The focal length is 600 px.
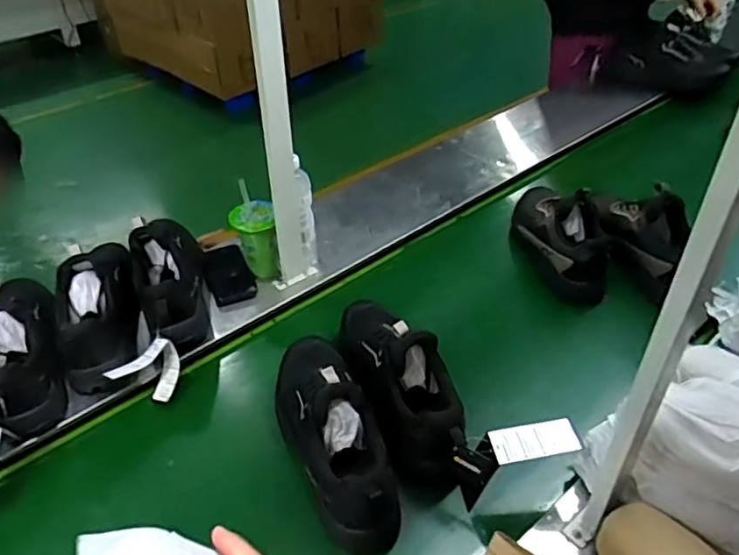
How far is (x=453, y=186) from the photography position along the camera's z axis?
136.1 cm

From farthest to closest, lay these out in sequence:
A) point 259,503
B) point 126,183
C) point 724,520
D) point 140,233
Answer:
point 126,183 → point 140,233 → point 259,503 → point 724,520

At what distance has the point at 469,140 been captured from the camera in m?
1.534

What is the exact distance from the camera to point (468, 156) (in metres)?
1.448

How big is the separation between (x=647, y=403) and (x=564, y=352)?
16.65 inches

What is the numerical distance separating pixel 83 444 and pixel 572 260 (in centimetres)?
84.9

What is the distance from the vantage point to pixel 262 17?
0.835 meters

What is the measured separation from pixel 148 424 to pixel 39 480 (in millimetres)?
162

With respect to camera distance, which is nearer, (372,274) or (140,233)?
(140,233)

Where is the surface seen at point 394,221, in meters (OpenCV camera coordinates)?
(0.054, -0.120, 1.292)

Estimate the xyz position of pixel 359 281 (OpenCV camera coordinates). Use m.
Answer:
(-0.019, 0.009, 1.191)

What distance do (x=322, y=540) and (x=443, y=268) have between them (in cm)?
56.3

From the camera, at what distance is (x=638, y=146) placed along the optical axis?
1702 mm

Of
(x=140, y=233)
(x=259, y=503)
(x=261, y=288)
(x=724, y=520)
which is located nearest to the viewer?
(x=724, y=520)

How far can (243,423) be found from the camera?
0.925 m

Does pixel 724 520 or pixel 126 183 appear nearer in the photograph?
pixel 724 520

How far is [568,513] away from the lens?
845mm

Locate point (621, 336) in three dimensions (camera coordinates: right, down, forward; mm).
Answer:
(423, 98, 1015)

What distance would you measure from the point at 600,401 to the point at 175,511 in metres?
0.662

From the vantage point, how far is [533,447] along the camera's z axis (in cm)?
75.3

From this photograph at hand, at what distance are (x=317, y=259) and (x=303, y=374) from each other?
0.344 m

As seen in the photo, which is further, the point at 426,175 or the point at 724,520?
the point at 426,175

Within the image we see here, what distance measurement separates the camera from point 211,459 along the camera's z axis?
870 mm
